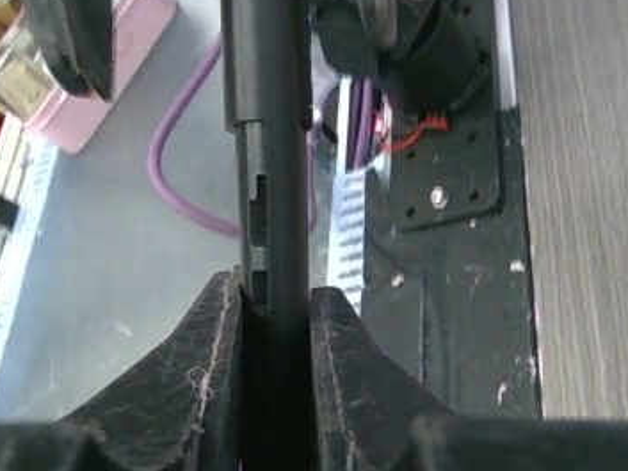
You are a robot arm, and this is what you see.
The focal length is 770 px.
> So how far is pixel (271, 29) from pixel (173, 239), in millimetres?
483 millimetres.
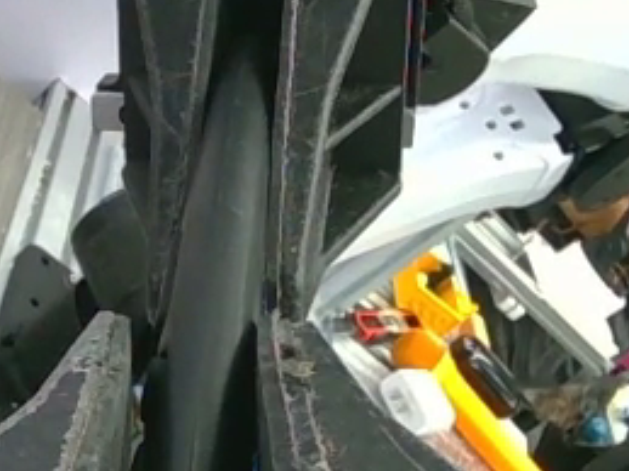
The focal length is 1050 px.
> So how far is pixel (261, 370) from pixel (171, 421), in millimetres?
16 millimetres.
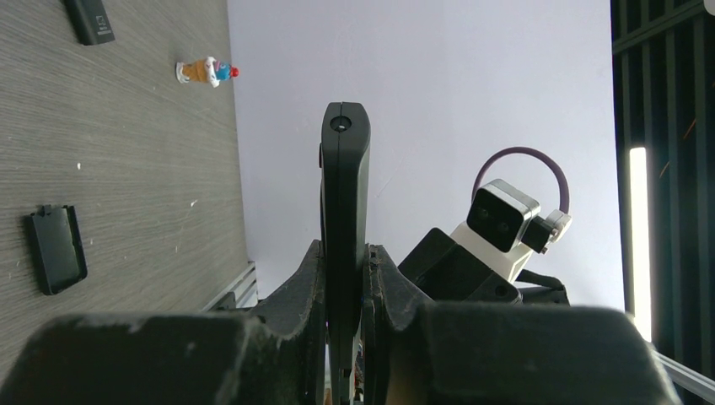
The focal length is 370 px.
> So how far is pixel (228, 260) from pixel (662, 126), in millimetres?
2669 millimetres.
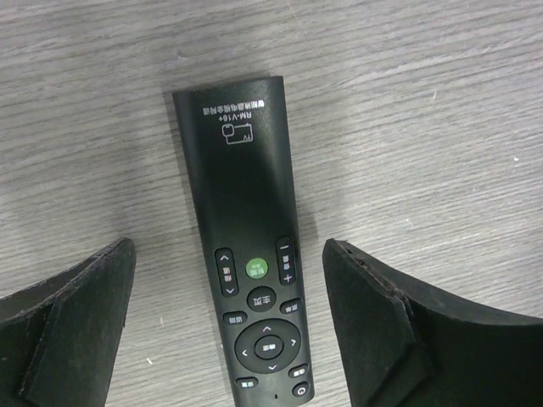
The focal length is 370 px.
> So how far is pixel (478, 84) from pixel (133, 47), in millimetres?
139 millimetres.
